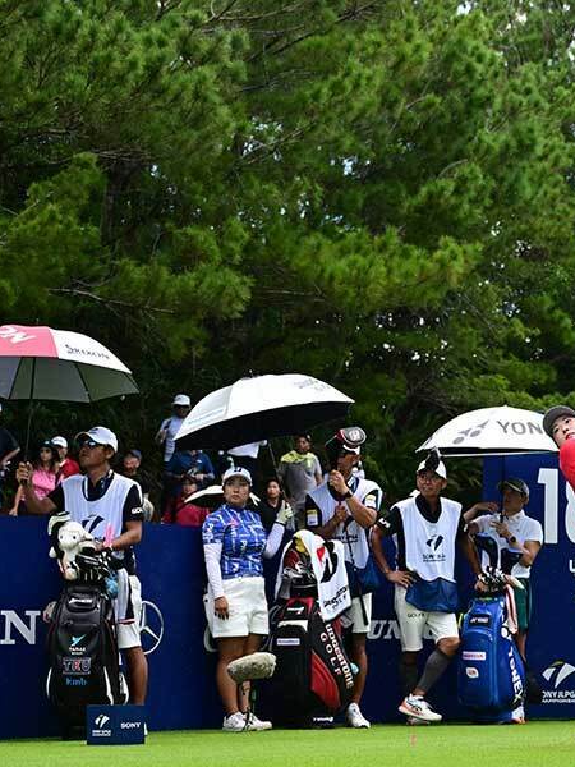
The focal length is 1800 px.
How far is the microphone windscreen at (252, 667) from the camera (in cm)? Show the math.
Endpoints: (227, 671), (277, 662)
True span ≈ 34.1 cm
Span in pixels = √((277 − 227)² + (671 − 662)²) = 51 px
Distance = focal length × true span / span in pixels = 1800 × 34.1 / 51 = 1203.5 cm
